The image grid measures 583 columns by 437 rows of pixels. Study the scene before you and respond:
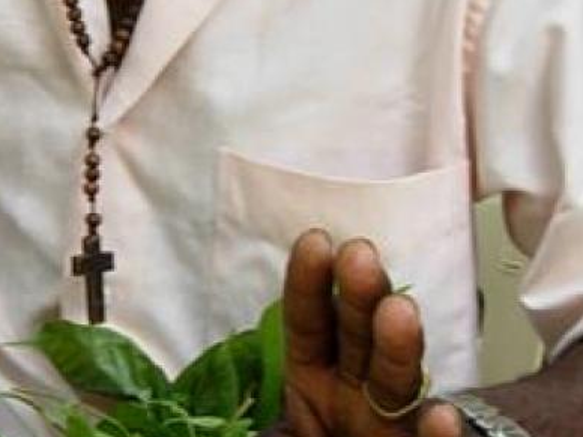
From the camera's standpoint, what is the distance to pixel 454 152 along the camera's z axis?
1704 millimetres

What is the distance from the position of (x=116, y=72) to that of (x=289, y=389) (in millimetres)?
443

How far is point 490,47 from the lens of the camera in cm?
165

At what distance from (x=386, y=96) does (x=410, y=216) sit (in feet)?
0.29

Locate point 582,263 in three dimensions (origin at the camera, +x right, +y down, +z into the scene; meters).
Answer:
(0.19, 0.03, 1.59)

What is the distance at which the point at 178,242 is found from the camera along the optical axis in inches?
68.7

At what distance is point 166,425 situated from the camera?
1.52m

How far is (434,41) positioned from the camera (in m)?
1.69

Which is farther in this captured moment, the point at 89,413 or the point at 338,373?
the point at 89,413

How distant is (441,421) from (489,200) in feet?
1.84

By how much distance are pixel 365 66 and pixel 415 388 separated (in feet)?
1.46

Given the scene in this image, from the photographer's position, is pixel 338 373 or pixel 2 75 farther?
pixel 2 75

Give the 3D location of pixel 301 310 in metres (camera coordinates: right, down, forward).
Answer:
(0.01, 0.05, 1.31)

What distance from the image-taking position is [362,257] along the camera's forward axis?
1267 mm

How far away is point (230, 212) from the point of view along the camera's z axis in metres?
1.72

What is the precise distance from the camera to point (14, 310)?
6.04ft

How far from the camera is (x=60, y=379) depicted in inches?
70.1

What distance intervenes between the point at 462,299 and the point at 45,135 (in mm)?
335

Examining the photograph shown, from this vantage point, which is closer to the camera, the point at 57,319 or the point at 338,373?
the point at 338,373

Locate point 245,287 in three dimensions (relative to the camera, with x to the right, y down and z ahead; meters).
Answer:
(-0.03, 0.05, 1.74)

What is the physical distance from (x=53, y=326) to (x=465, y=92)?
34 cm
